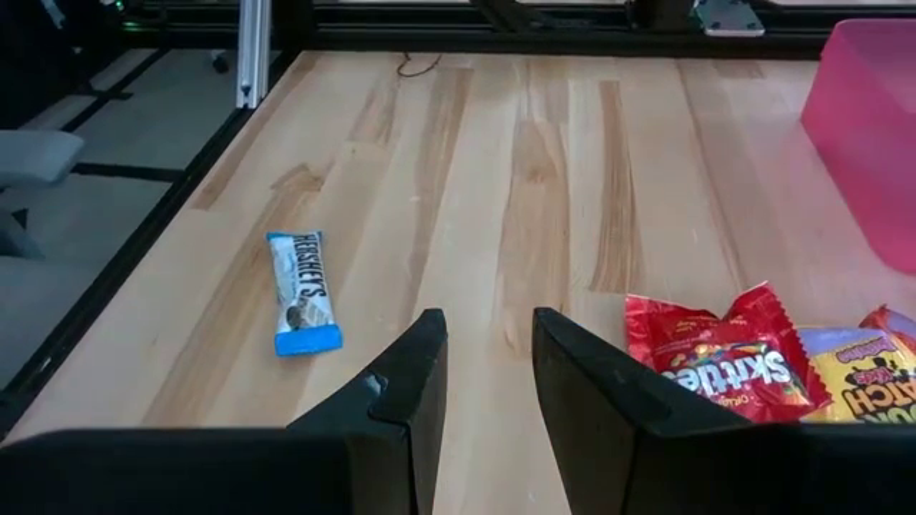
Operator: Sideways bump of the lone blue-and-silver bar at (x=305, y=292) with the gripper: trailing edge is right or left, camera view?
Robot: Right
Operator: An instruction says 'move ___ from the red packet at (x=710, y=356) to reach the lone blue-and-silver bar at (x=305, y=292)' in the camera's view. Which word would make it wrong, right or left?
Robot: Right
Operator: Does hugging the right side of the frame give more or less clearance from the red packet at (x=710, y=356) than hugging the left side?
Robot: Less
